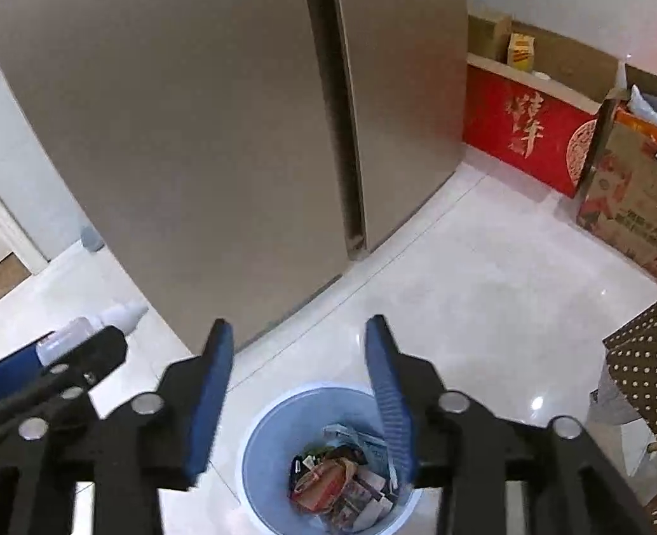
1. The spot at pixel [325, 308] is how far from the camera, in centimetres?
About 88.8cm.
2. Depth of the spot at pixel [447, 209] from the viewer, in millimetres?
1033mm from the camera.
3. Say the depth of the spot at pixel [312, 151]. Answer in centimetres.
Roughly 63.9cm from the viewpoint.
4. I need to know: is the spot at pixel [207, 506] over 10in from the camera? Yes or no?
Yes
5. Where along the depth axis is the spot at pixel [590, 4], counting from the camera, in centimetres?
71.7cm or so.
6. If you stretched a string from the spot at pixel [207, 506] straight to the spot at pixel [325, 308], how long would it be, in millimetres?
Around 504mm.
